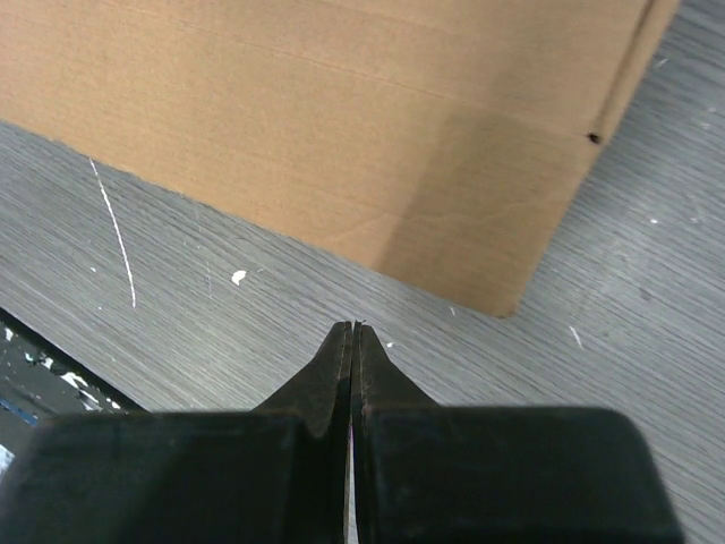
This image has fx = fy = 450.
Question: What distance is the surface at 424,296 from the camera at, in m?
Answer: 0.189 m

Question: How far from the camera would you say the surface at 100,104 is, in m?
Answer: 0.137 m

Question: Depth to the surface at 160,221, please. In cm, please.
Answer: 22.0 cm

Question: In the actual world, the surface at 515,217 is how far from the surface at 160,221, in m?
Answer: 0.176 m

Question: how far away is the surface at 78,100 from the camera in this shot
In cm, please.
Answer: 13.9 cm

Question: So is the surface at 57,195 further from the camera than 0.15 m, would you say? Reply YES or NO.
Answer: YES

